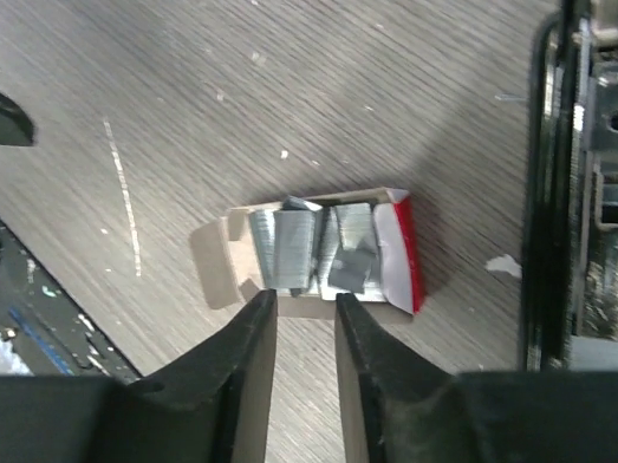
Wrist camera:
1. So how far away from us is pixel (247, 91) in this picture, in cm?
16.8 cm
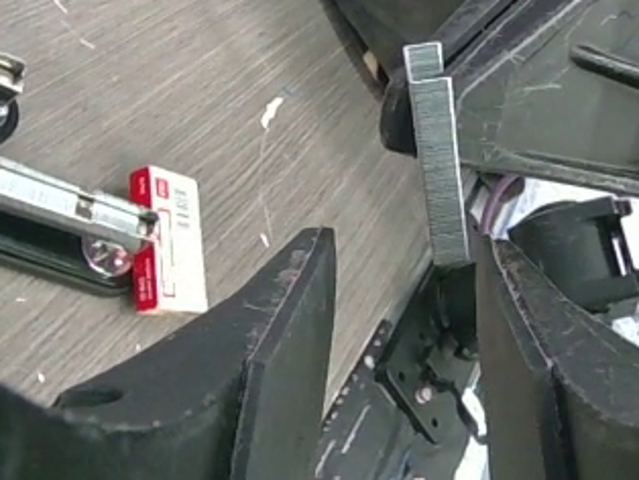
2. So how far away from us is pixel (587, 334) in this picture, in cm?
9.3 cm
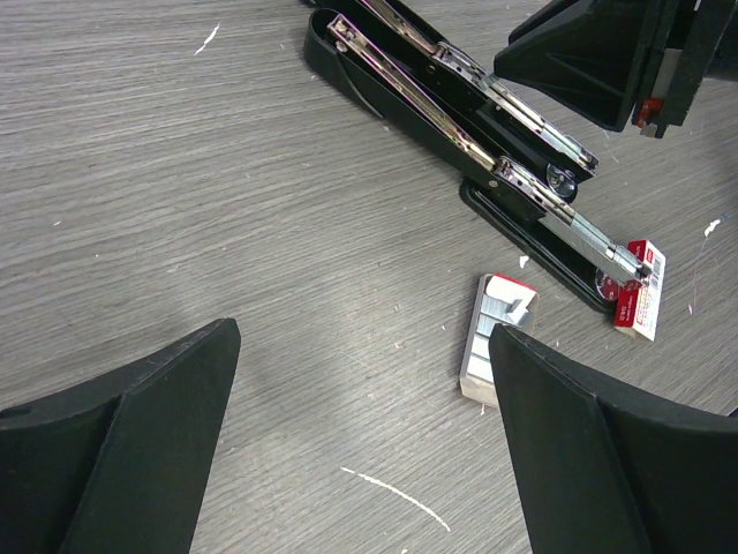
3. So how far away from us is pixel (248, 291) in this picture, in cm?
23.7 cm
